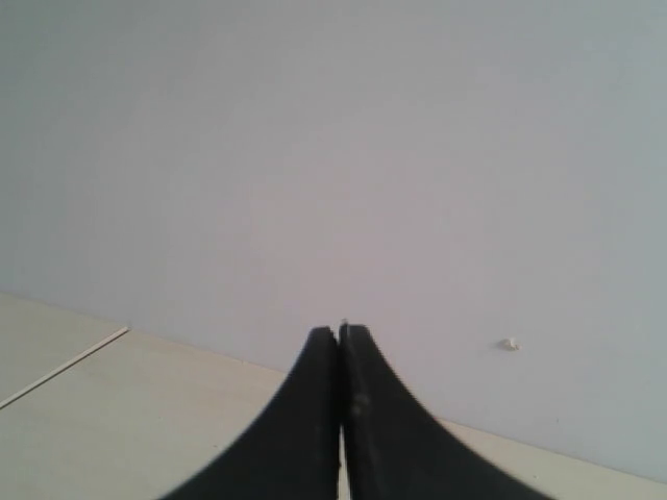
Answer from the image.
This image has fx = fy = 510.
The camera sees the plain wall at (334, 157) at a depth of 63cm.
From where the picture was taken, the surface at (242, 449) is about 7cm away.
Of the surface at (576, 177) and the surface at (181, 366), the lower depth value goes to the surface at (576, 177).
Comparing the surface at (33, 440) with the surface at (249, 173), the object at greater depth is the surface at (249, 173).
